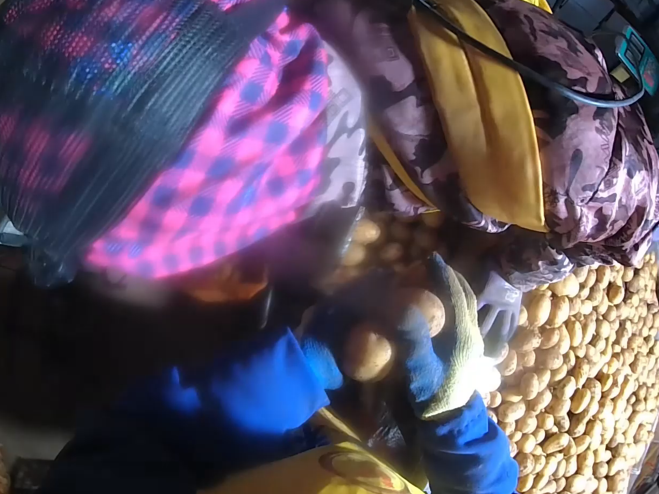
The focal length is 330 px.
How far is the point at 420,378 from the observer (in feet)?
0.86

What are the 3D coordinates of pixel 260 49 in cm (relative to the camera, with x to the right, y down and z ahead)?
(-2.8, -9.0, 12.9)

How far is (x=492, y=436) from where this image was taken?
0.868ft

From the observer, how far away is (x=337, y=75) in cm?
17.3

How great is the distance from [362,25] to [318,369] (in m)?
0.28

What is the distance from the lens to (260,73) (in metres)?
0.13

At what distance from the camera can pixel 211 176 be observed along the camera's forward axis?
130 mm

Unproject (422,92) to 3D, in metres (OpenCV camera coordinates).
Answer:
(0.055, -0.085, 0.166)

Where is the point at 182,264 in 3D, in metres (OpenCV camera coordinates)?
(-0.093, 0.011, 0.195)

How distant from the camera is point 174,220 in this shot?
5.30 inches

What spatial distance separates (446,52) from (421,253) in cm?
52.2

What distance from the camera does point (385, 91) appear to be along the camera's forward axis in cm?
17.2

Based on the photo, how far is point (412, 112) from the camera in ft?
0.57

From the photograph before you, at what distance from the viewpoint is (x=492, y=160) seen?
0.550 ft
